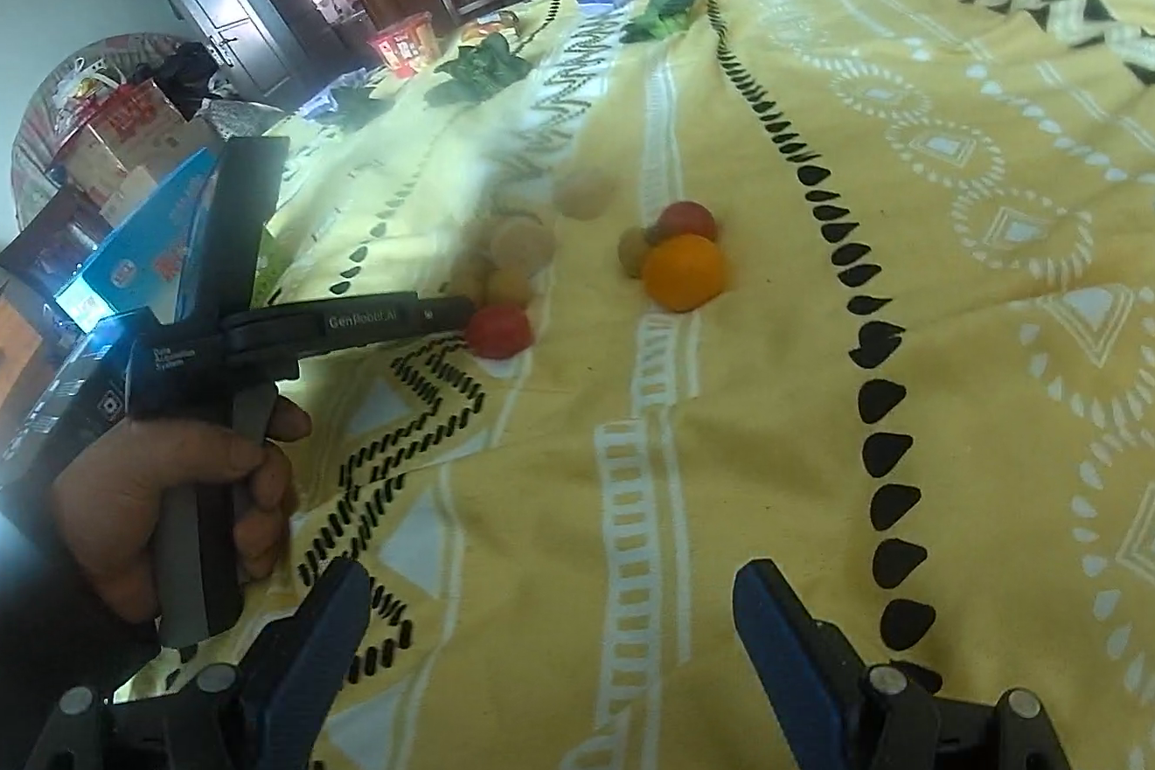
Give me the width of the fruit @ [500, 329], please. I need it in millimetres. Format: JSON
Answer:
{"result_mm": 32}
I'd like to know which is nearer the camera: the orange @ [685, 270] or the fruit @ [500, 329]. Format: JSON
Answer:
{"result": "orange"}
How distant is the orange @ [685, 270] from the fruit @ [500, 329] in millimetres? Format: JSON
Answer:
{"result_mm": 91}
